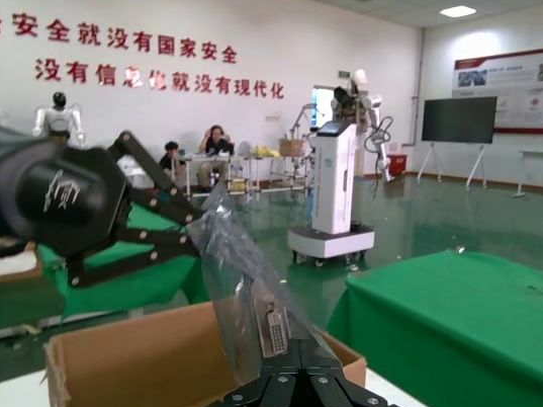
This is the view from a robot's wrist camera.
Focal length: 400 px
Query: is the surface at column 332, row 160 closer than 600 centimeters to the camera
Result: yep
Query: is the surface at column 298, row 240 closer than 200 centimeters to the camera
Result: nope
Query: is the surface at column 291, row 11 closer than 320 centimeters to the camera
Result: nope
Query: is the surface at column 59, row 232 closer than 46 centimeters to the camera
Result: yep
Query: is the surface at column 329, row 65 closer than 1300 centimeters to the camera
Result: yep
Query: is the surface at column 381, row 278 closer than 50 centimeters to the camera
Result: nope
